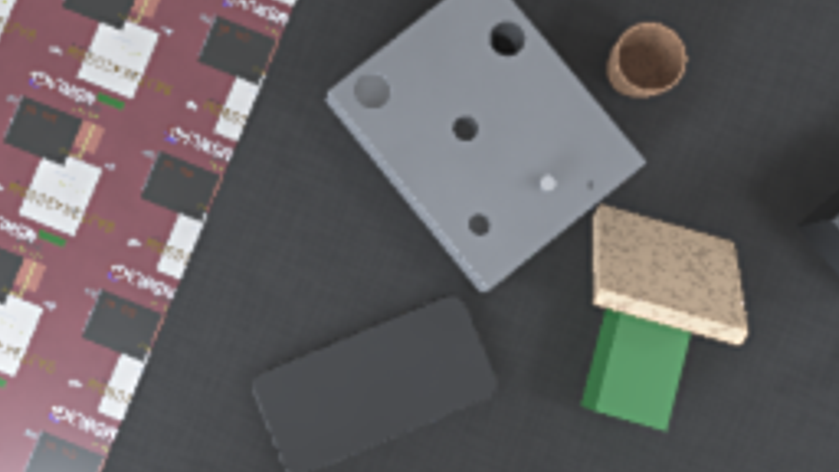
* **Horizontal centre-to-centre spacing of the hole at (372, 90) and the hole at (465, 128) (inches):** 2.7
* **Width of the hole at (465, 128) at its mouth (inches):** 0.7
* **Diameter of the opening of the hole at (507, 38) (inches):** 1.0
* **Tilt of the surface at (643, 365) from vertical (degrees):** 90
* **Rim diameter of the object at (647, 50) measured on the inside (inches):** 1.8
